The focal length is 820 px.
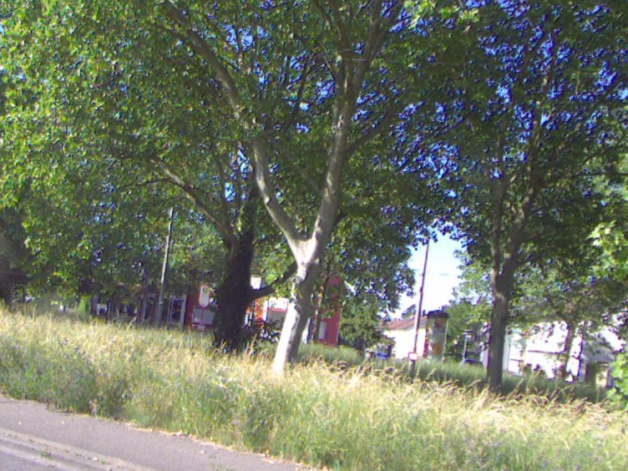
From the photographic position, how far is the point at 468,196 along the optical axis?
37427mm

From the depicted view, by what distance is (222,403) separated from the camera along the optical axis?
1082cm

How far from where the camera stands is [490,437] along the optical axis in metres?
9.12

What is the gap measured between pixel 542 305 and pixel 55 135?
4570 centimetres

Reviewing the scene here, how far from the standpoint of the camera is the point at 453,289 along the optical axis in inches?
2078

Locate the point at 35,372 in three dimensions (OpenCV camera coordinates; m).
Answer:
(-4.16, 1.96, 11.80)

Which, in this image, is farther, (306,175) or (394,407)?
(306,175)

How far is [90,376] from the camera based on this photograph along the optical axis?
1162 centimetres

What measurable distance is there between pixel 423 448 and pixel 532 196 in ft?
75.8

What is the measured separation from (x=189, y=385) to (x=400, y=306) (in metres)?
45.4

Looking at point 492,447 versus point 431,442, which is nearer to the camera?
point 492,447

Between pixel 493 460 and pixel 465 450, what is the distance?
611mm

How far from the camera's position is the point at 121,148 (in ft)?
86.0

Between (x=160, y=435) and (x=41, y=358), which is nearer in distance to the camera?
(x=160, y=435)

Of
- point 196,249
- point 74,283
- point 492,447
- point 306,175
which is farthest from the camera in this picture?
point 196,249

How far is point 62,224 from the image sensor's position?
2901 centimetres

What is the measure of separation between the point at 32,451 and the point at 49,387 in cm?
367

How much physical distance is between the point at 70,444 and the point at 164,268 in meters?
48.8

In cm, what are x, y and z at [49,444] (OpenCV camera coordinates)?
(-293, 224, 872)

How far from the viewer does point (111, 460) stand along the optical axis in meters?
8.27

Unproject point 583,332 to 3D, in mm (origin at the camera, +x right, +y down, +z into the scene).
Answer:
(17035, 6268, 57546)

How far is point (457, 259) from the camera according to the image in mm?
53278

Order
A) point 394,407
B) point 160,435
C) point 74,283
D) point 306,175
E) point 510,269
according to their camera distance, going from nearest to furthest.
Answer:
1. point 160,435
2. point 394,407
3. point 306,175
4. point 74,283
5. point 510,269
